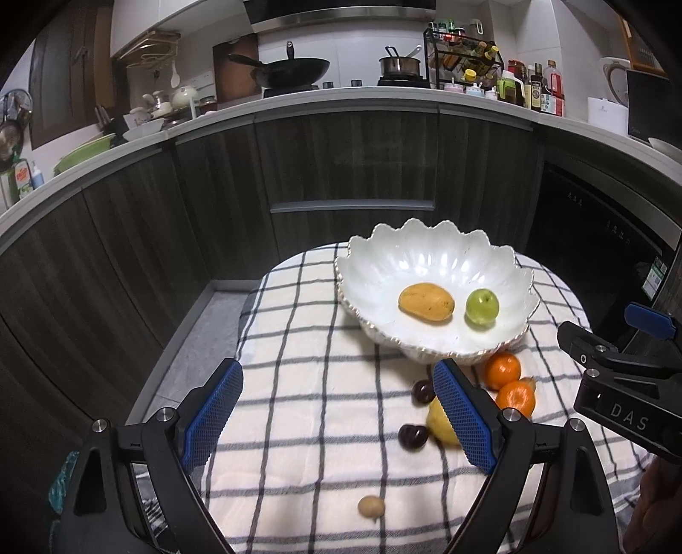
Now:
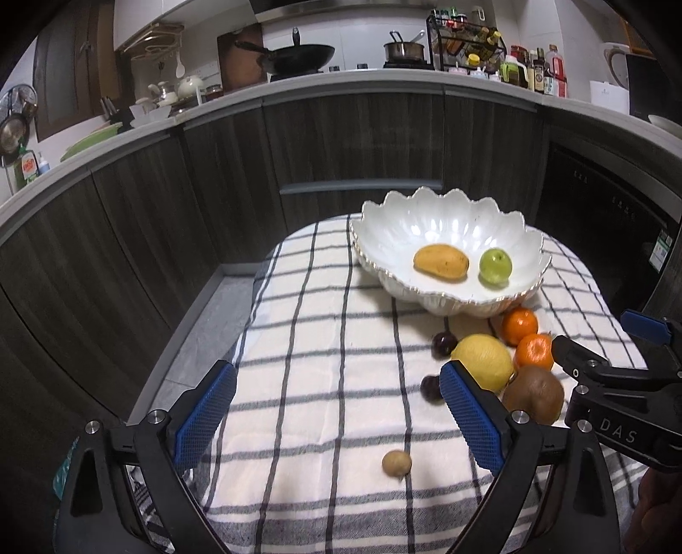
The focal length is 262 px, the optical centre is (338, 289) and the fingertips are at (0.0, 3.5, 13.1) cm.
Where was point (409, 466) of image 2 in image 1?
[383, 511]
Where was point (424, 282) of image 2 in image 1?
[408, 327]
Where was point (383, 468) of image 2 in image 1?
[359, 511]
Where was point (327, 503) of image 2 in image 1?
[307, 539]
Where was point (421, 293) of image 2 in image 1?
[402, 345]
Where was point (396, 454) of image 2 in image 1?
[371, 500]
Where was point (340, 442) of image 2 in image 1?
[320, 485]
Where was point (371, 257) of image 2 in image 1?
[355, 299]
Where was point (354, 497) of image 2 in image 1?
[332, 534]
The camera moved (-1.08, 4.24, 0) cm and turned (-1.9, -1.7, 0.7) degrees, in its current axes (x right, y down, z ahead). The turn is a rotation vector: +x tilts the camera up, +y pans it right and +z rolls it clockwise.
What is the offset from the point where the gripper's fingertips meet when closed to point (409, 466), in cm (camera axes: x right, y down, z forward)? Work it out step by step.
Same point in image 1: (383, 511)
Lens distortion: too large to triangulate
Depth ≈ 16.2 cm
Right of the camera ≈ 5.5 cm
Down from the camera ≈ 13.6 cm
Offset = (right, down, depth) - fingertips = (5.5, 13.6, 16.2) - (0.0, 3.5, 13.1) = (5.5, 10.1, 3.1) cm
Is that point where the fingertips would close? no
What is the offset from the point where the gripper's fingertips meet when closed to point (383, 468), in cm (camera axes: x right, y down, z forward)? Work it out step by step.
Same point in image 1: (359, 511)
Lens distortion: too large to triangulate
Depth ≈ 16.7 cm
Right of the camera ≈ 3.5 cm
Down from the camera ≈ 14.0 cm
Offset = (right, down, depth) - fingertips = (3.5, 14.0, 16.7) - (0.0, 3.5, 13.1) = (3.5, 10.5, 3.6) cm
Is that point where the fingertips would close? no
